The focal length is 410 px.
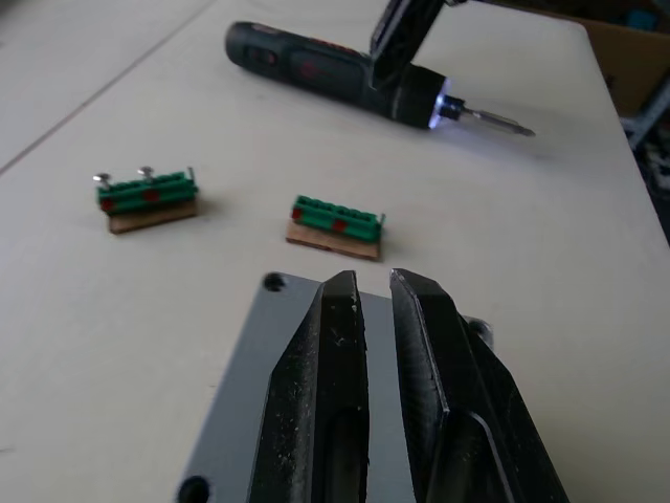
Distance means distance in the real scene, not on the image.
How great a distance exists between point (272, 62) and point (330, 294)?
0.264m

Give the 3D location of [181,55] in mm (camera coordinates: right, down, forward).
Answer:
(-125, -158, 332)

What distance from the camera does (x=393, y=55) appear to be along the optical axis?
272 mm

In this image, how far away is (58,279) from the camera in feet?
0.627

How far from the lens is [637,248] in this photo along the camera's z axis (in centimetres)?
24.6

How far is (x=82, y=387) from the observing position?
0.160 m

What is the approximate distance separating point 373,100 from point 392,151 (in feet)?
0.136

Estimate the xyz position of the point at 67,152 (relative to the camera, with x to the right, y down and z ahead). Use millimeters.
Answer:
(-162, -59, 246)

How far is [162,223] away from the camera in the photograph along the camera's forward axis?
0.723 feet

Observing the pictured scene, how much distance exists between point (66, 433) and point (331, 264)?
0.430 feet

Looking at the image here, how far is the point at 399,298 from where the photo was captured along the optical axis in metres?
0.087

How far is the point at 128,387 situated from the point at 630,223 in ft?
0.977

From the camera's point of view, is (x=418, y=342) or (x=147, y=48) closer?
(x=418, y=342)

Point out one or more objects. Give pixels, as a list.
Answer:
- flat grey lid [236, 414]

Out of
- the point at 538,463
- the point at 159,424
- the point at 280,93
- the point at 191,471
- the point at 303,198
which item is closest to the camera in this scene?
the point at 538,463

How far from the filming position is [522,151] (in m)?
0.298

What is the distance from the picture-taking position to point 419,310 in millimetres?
75

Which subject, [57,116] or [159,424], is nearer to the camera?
[159,424]
